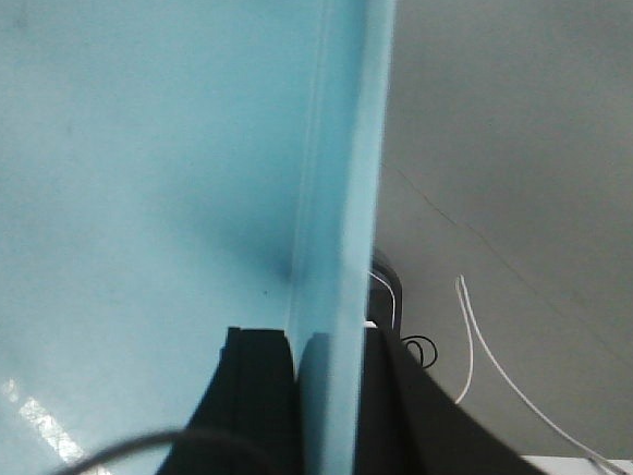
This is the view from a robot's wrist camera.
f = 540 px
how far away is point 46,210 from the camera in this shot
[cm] Point 46,210 sits about 16.5 cm away.
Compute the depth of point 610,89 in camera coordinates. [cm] Looks like 106.7 cm.
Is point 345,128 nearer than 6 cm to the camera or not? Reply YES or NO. NO.
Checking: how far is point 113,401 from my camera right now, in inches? About 6.7 in from the camera.
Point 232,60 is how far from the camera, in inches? The depth is 6.5 in.
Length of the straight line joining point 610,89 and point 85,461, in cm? Roughly 117.1 cm.
